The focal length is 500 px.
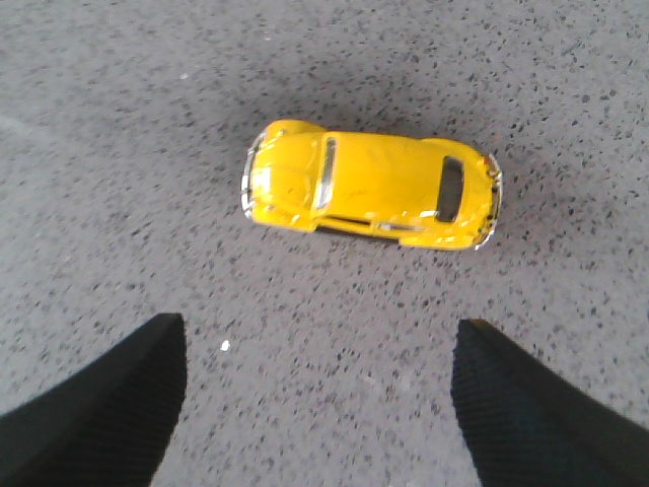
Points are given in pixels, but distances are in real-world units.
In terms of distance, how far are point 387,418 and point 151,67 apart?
0.204 meters

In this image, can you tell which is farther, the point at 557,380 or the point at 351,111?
the point at 351,111

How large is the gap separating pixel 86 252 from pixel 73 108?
7.4cm

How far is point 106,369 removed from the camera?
0.086 metres

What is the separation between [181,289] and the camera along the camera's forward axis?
0.792 ft

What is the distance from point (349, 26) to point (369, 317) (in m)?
0.139

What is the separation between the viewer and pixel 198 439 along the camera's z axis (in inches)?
9.21

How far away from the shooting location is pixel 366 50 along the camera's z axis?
0.240 metres

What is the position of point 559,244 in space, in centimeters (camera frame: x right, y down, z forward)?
(10.5, 0.5, 22.1)

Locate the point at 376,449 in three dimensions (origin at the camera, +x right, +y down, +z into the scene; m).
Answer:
(0.025, 0.097, 0.223)

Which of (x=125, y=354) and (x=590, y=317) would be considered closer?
(x=125, y=354)

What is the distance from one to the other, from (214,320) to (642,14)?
240 mm

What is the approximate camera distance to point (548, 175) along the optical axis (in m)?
0.224

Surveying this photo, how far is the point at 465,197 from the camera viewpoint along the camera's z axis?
0.202 metres

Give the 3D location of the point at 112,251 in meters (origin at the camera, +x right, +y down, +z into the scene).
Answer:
(-0.103, 0.009, 0.247)

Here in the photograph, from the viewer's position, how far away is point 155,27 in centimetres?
25.5

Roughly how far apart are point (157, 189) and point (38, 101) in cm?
8.0

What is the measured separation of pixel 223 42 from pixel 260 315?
5.35 inches

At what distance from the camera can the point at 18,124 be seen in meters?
0.259

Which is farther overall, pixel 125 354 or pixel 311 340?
pixel 311 340

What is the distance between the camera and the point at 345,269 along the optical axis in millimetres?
232
